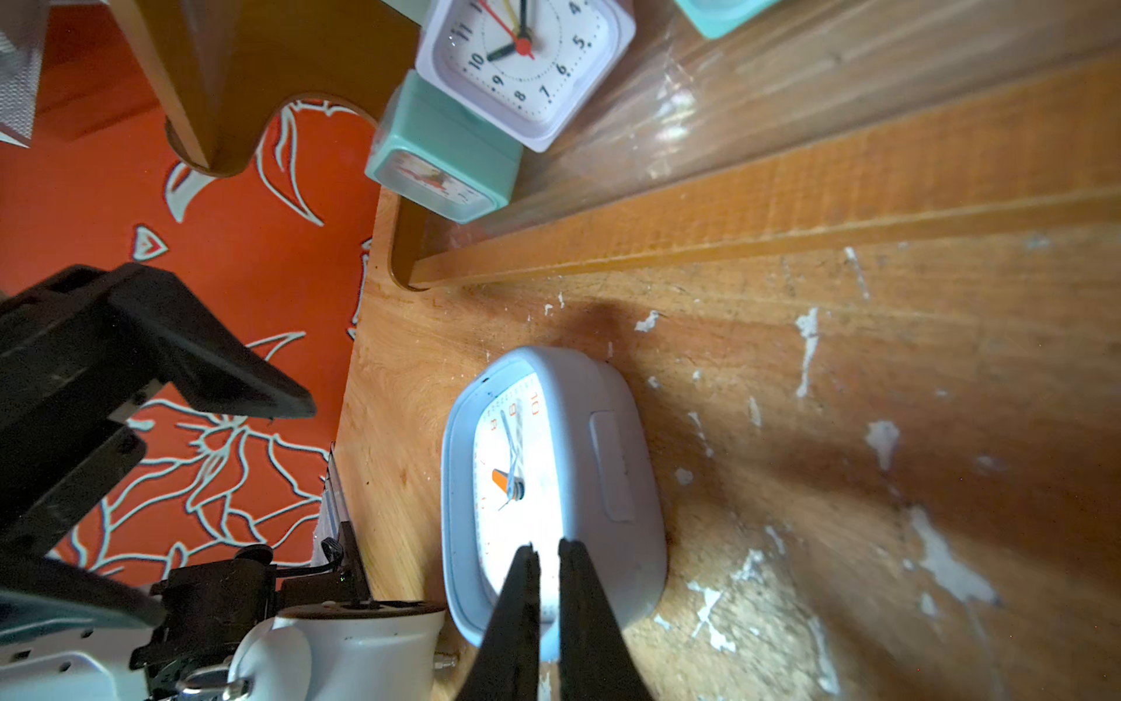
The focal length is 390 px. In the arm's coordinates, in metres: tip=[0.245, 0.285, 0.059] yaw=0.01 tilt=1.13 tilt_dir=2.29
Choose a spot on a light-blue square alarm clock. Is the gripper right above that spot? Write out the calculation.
Light-blue square alarm clock: pixel (445, 159)
Where the gripper would land: (631, 552)
Offset right in the image ≈ -0.059 m
Offset up in the image ≈ 0.144 m
Image right, in the arm's axes = (cos(yaw), sin(yaw)) = (cos(0.01), sin(0.01)) = (1.000, 0.010)
Image up, in the arm's axes = (-sin(yaw), cos(yaw)) = (-0.010, 1.000)
Move = offset right · image right + offset up · image up = -0.059 · (1.000, 0.010) + 0.144 · (-0.010, 1.000) = (-0.060, 0.143) m
Goal = tip + move = (0.245, 0.285) + (-0.060, 0.143) = (0.185, 0.428) m
Distance to move = √((-0.060)² + 0.143²) = 0.155 m
Lined up (within 0.02 m)? 0.155 ≥ 0.02, so no
